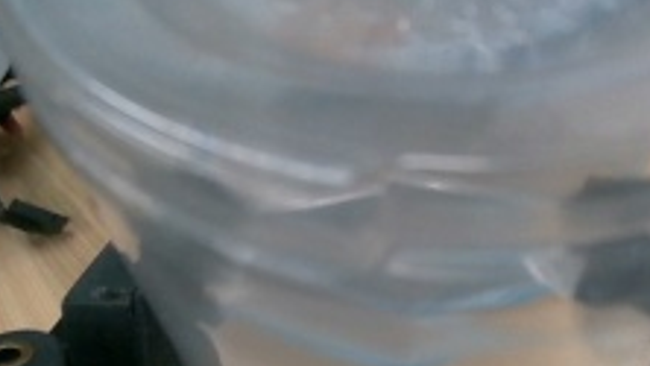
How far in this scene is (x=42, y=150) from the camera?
0.512m

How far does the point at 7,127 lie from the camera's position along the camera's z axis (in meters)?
0.519

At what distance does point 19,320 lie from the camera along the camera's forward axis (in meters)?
0.430

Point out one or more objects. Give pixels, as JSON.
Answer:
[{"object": "clear plastic cup", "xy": [455, 180]}]

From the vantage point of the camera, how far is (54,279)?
0.443 meters
